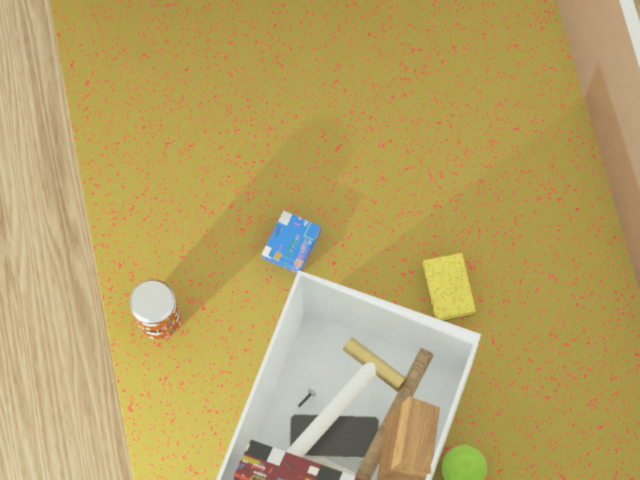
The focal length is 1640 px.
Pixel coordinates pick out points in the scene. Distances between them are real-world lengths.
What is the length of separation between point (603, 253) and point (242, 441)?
711 millimetres

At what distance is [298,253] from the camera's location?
9.127 ft

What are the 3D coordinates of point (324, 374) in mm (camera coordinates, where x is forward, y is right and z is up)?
(2739, 7, -224)

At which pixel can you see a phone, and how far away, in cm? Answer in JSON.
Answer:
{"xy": [338, 436], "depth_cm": 263.9}

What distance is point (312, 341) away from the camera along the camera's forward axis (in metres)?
2.758

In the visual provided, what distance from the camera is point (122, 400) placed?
8.968 feet

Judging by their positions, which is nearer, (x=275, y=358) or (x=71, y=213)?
(x=275, y=358)

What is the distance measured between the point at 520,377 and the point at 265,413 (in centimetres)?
42.8

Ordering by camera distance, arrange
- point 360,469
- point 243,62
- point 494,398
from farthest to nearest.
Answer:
point 243,62
point 494,398
point 360,469

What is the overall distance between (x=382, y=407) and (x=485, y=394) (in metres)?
0.173

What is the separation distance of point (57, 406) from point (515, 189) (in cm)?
116.1

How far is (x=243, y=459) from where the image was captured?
248.7cm

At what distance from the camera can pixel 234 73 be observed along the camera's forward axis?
2.919 metres

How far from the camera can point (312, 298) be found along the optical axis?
267.0cm

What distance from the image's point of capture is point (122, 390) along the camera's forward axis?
2.739 meters

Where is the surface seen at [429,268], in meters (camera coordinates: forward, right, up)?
(2.771, 0.185, -0.048)

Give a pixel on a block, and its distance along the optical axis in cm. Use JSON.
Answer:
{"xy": [409, 441], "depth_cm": 247.5}

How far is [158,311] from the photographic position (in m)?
2.667

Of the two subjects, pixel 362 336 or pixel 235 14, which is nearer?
pixel 362 336
